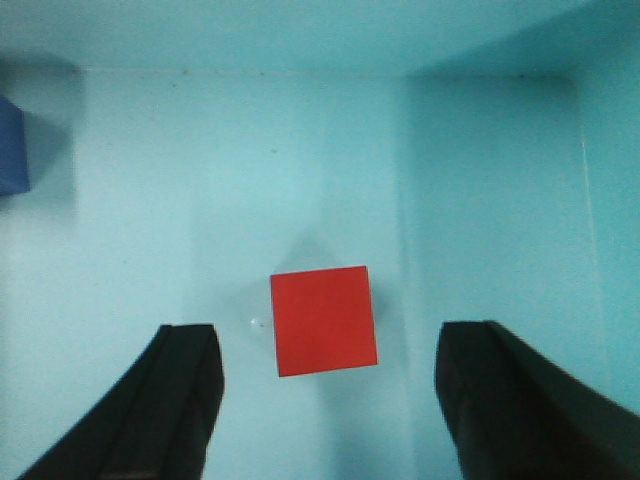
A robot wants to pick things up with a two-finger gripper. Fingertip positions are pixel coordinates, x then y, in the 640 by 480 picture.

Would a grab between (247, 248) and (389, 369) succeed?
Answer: Yes

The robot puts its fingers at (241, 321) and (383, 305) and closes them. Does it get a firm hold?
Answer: Yes

